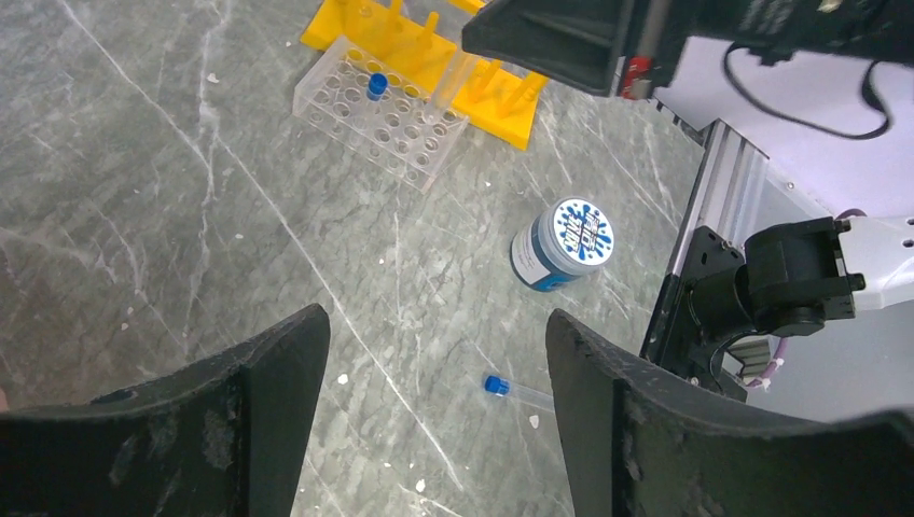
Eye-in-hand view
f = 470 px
What is the remaining forward travel for the fingers to reach the loose vial? A rough figure will do.
=> 0.08 m
How deep is the blue-lidded jar relative to the fingertips, in the gripper's pointing direction? A rough figure will do.
=> 0.16 m
If you want to line up with the loose vial, is it a left or a right move?
=> right
